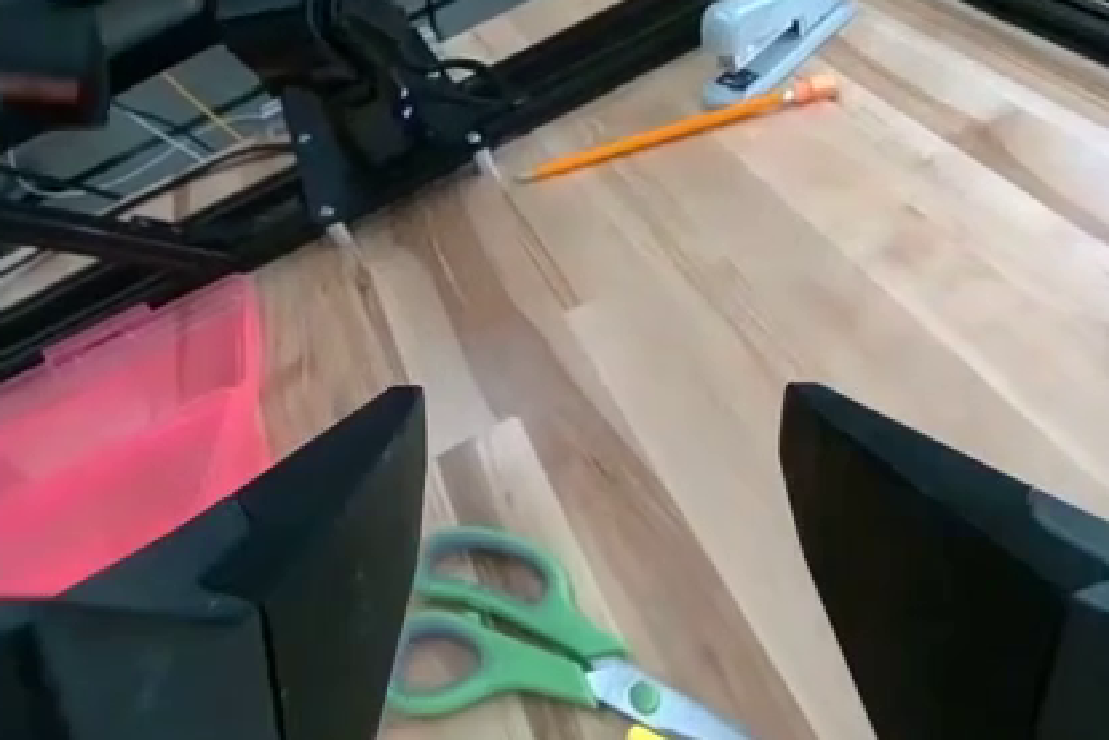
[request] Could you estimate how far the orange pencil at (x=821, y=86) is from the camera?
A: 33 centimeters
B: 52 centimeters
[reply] B
